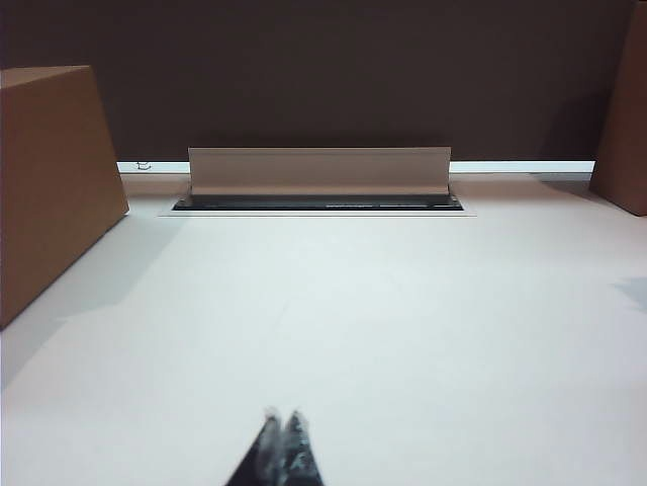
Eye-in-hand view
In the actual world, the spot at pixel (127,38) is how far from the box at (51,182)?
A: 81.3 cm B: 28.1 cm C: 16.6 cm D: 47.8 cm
B
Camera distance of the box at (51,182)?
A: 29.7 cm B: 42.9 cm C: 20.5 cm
B
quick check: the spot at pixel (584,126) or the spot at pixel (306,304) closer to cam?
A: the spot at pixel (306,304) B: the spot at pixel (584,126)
A
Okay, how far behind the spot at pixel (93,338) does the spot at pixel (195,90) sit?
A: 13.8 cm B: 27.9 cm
B
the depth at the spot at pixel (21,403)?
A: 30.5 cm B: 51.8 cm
A
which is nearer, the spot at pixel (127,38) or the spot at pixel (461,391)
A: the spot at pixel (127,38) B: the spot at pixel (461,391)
B
